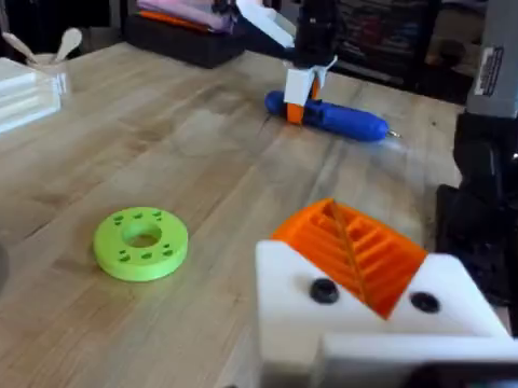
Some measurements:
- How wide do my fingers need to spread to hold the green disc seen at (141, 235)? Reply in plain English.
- It measures about 8.8 centimetres.
